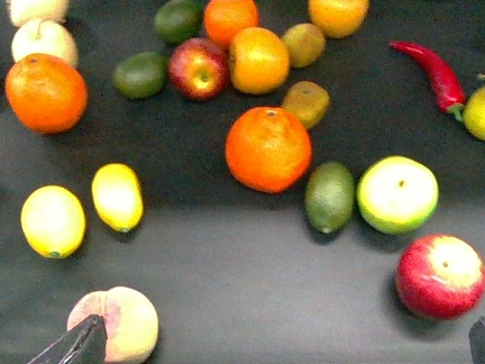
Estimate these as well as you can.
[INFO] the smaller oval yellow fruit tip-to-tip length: 8.1 centimeters
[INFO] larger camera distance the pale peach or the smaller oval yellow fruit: the smaller oval yellow fruit
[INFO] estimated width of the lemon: 6.8 centimeters
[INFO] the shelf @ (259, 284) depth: 48.5 centimeters
